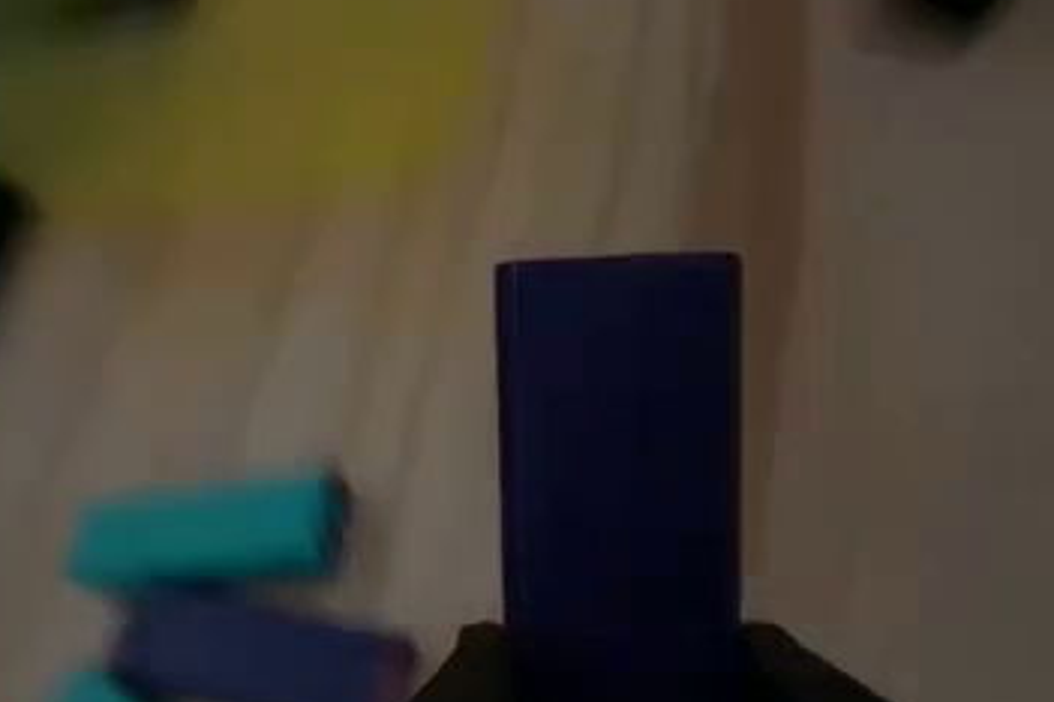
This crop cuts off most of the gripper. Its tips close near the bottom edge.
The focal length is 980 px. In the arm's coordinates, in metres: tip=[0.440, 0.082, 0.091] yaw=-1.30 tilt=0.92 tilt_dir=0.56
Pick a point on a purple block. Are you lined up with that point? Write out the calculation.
Purple block: pixel (617, 523)
Going straight down, the gripper lands at: (631, 670)
Gap right in the picture ≈ 0.005 m
Gap up in the picture ≈ 0.008 m
Picture right, in the arm's axes = (cos(yaw), sin(yaw)) = (cos(-1.30), sin(-1.30)) = (0.267, -0.964)
Picture up, in the arm's axes = (-sin(yaw), cos(yaw)) = (0.964, 0.267)
Move = gap right · picture right + gap up · picture up = 0.005 · (0.267, -0.964) + 0.008 · (0.964, 0.267) = (0.009, -0.003) m
Goal = tip + move = (0.440, 0.082) + (0.009, -0.003) = (0.449, 0.079) m
Distance to move = √(0.009² + (-0.003)²) = 0.009 m
Lined up (within 0.02 m)? 0.009 < 0.02, so yes
